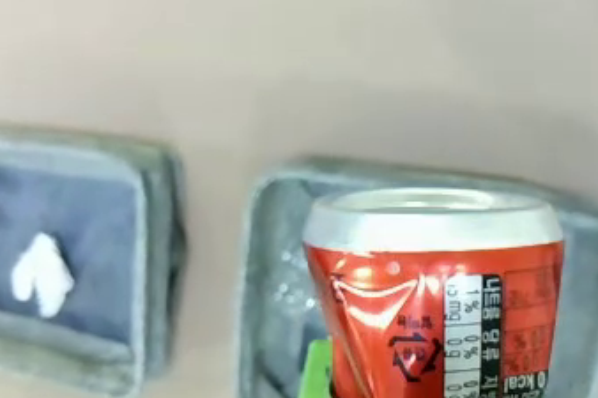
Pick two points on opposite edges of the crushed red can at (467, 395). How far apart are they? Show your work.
Real size: about 3.7 cm
Opposite edges: (335, 395), (544, 395)
Size in pixels = 544 - 335 = 209 px
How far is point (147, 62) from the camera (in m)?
0.551
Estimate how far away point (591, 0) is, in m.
0.493
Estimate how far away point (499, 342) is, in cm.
10.3
